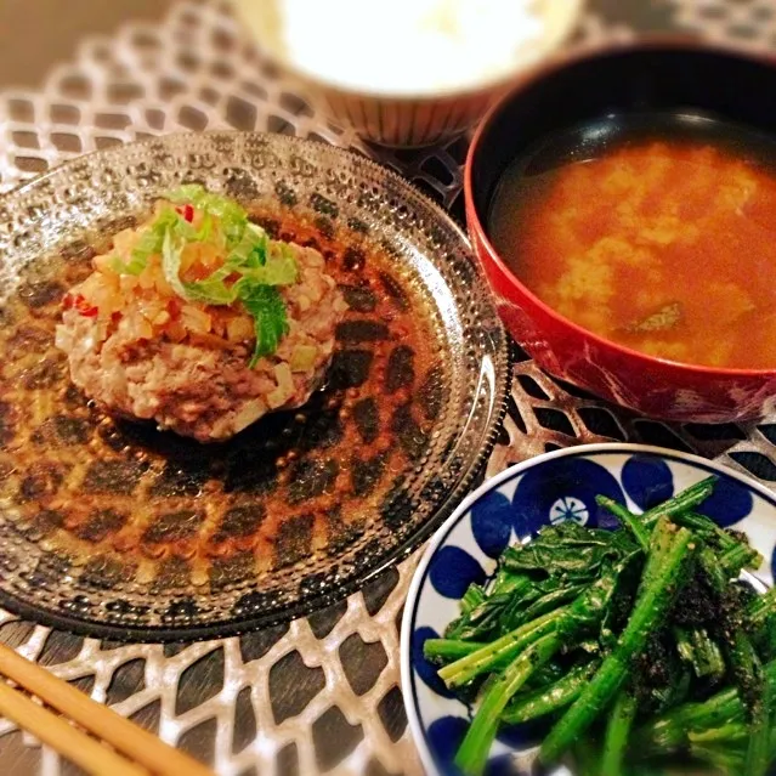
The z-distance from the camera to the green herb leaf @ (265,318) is 37 centimeters.
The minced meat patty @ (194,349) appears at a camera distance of 37 centimeters.
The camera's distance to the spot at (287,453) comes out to 37 centimeters.
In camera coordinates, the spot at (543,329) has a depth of 36 centimeters.
